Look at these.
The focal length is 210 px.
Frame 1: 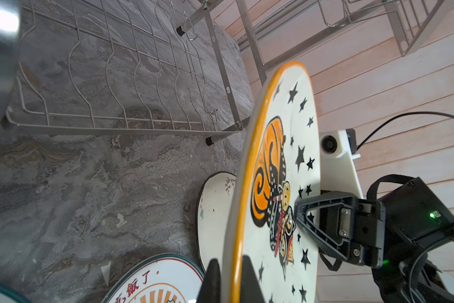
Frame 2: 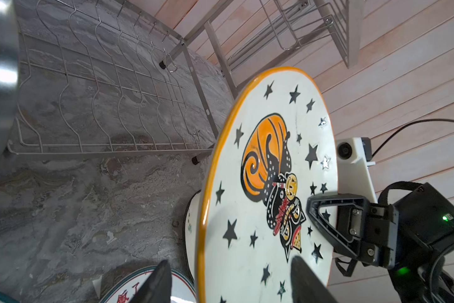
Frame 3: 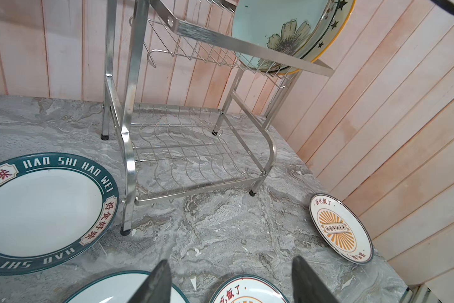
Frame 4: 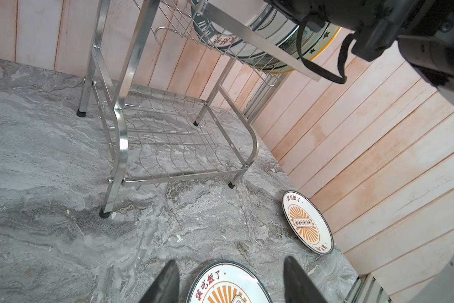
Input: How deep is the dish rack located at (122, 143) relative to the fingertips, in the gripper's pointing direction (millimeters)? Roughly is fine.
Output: About 186 mm
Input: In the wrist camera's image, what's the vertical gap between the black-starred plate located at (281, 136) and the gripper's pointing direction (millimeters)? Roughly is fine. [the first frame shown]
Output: Up by 30 mm
